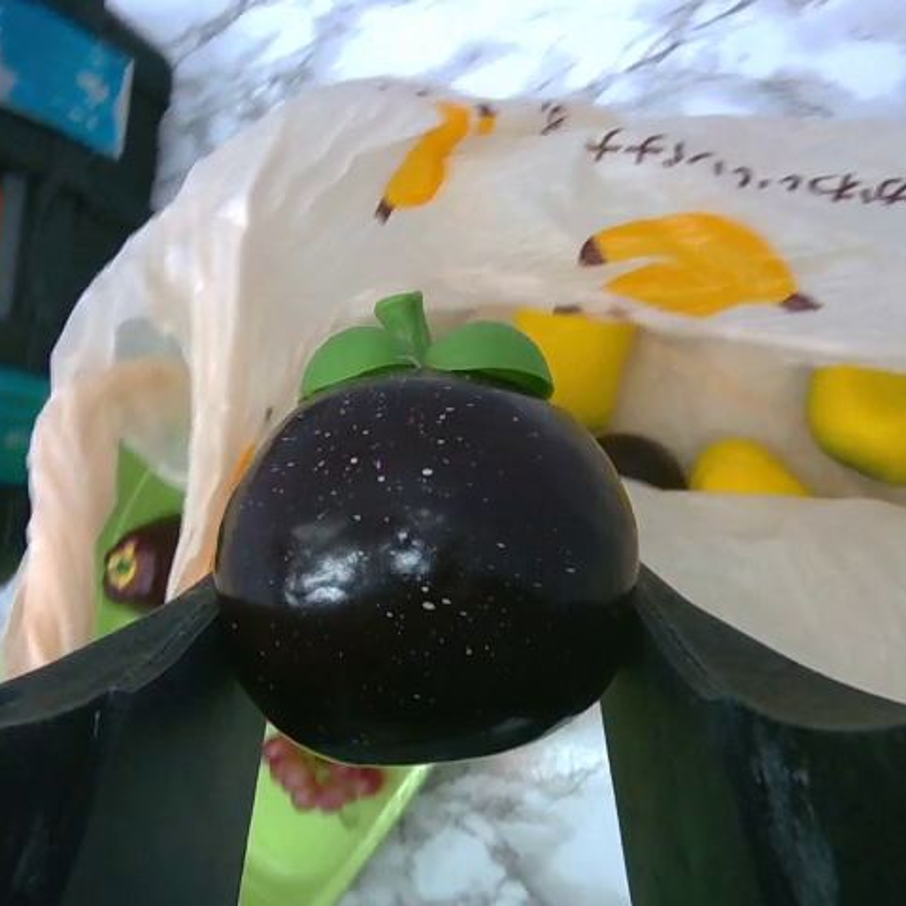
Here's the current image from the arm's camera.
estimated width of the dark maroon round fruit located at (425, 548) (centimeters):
6.2
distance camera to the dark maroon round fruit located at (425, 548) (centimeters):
9.6
